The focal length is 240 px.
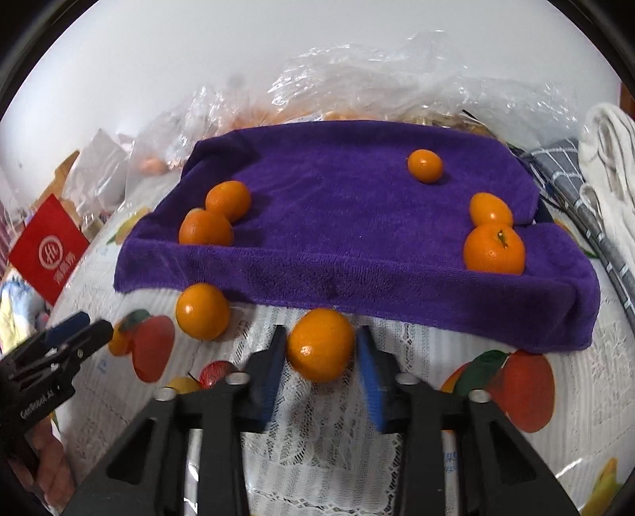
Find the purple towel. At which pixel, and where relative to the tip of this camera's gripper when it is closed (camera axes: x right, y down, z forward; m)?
(349, 222), offset (0.019, -0.072, 0.049)

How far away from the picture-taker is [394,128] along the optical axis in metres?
0.227

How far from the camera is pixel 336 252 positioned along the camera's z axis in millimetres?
162

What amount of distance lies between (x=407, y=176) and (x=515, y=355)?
0.179 m

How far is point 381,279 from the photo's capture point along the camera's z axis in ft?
0.370

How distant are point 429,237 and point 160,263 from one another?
19.7cm

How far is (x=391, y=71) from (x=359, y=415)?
13.84 inches

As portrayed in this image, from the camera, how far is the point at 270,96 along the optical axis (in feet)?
0.885

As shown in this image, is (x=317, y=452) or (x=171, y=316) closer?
(x=317, y=452)

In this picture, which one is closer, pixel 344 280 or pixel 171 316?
pixel 344 280

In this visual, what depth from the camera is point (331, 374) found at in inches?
3.93

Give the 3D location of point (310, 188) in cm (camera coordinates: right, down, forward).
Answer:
(-1.0, -7.4, 21.3)

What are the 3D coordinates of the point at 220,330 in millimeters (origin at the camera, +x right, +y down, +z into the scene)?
(-59, 35, 130)

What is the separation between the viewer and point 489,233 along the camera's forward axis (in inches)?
4.52

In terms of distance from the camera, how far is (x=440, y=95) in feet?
0.703

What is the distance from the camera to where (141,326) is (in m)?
0.148

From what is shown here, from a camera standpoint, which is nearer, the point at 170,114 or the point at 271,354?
the point at 271,354

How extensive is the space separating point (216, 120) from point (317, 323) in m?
0.325
